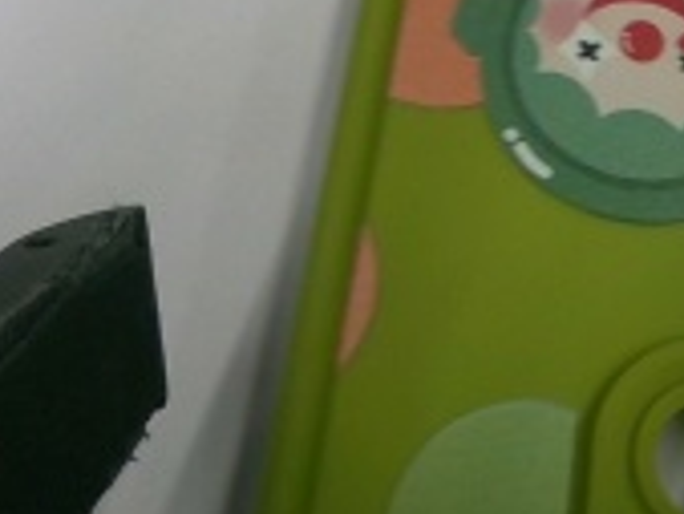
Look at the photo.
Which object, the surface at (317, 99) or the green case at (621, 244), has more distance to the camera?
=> the surface at (317, 99)
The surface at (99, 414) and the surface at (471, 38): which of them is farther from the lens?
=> the surface at (471, 38)
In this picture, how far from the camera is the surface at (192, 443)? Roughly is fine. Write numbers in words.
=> eleven centimetres
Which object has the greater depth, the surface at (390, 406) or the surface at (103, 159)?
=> the surface at (103, 159)
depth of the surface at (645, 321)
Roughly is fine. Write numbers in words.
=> ten centimetres
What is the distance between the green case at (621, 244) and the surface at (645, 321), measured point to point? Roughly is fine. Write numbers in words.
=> one centimetre
